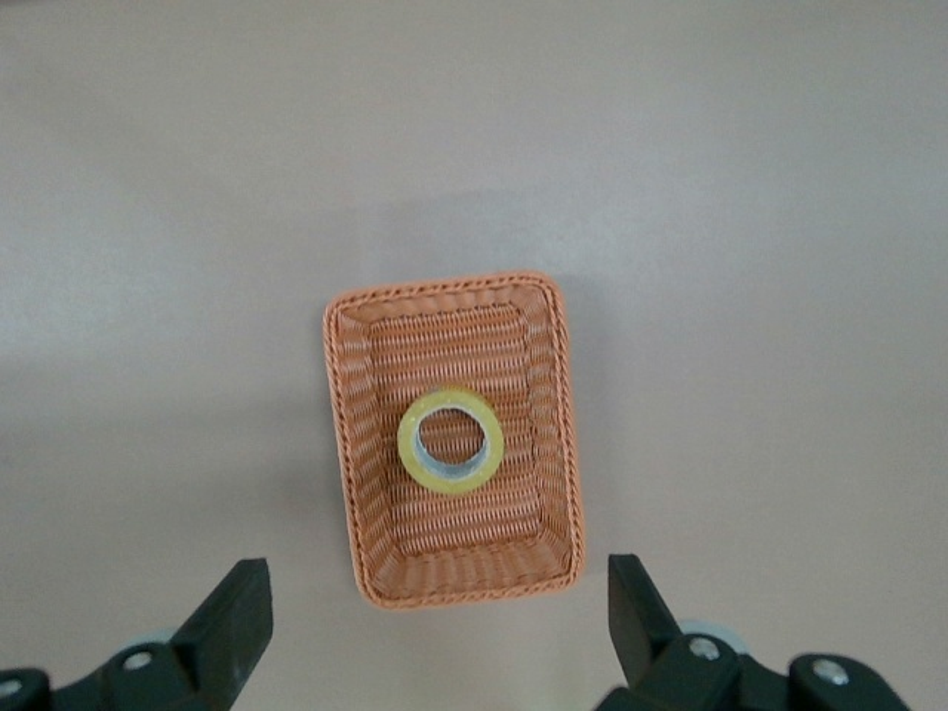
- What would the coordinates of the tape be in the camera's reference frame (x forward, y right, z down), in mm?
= (617, -45, 126)
